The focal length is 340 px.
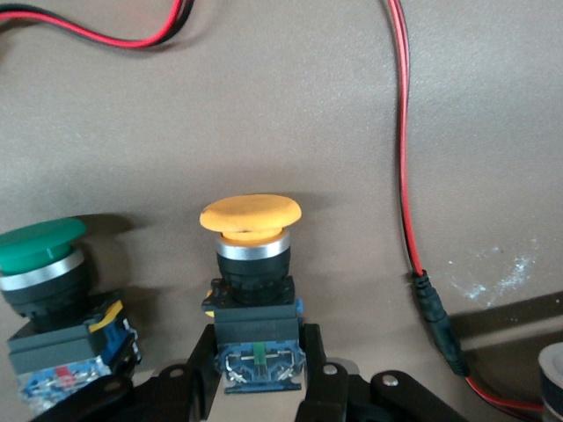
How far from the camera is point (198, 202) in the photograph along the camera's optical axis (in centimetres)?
15.2

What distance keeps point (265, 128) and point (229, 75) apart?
1.03 inches

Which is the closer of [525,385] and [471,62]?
[471,62]

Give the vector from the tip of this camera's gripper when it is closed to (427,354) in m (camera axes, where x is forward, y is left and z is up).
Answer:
(0.008, -0.083, -0.009)

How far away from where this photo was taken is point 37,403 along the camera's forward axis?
0.456ft

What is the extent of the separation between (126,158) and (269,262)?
0.253 ft

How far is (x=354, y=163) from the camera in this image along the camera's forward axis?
0.151 meters

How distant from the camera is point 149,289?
0.160 meters

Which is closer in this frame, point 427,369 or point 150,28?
point 150,28

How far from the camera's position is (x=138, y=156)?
5.76 inches

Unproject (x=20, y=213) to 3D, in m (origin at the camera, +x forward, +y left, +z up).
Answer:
(0.150, 0.117, 0.001)

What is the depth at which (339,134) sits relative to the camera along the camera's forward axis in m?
0.148

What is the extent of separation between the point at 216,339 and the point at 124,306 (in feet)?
0.183

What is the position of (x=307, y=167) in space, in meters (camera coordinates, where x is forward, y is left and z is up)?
(0.150, -0.010, 0.021)

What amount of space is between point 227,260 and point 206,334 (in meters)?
0.041

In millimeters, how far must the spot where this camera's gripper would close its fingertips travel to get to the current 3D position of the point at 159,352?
51

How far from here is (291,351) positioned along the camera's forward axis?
0.138 metres

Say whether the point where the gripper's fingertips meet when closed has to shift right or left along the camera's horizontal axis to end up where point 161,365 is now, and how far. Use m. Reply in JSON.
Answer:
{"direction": "left", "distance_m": 0.050}

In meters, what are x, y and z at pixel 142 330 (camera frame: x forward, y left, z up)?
(0.164, 0.069, -0.056)

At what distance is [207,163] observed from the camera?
148 mm

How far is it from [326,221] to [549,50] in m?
0.119

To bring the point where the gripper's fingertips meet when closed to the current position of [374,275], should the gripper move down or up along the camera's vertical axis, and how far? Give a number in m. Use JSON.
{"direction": "up", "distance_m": 0.033}

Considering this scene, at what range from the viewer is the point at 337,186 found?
0.153m

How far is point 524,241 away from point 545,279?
2.3 centimetres

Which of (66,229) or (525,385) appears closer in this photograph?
(66,229)
